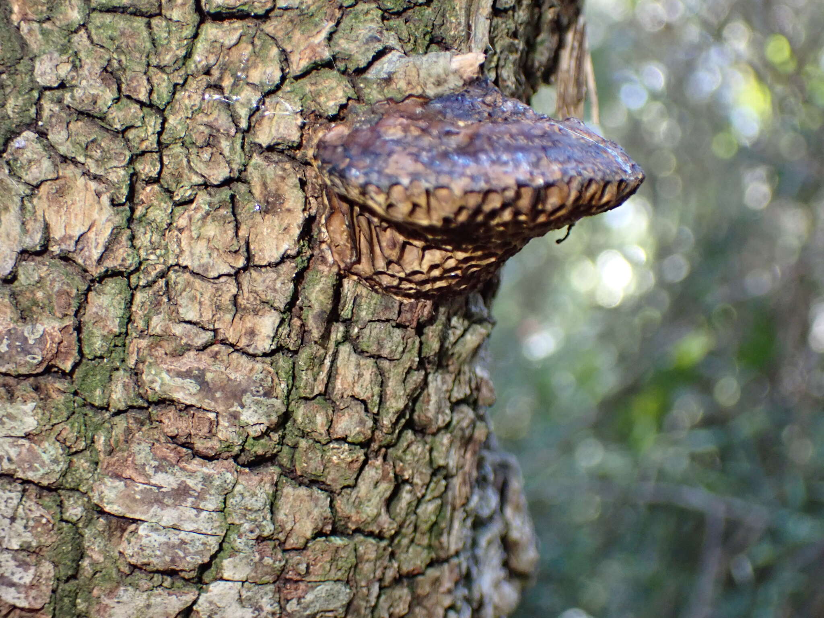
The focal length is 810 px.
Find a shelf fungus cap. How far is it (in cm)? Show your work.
Pixel: (458, 187)
Edges: (327, 212), (629, 157)
Apparent size = √((629 - 327)² + (212 - 157)²) = 307 px
Physical size ≈ 7.5 cm
Distance from the camera = focal length × physical size / apparent size = 810 × 7.5 / 307 = 19.8 cm
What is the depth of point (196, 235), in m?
0.215
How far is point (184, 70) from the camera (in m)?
0.215
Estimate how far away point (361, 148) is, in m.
0.197
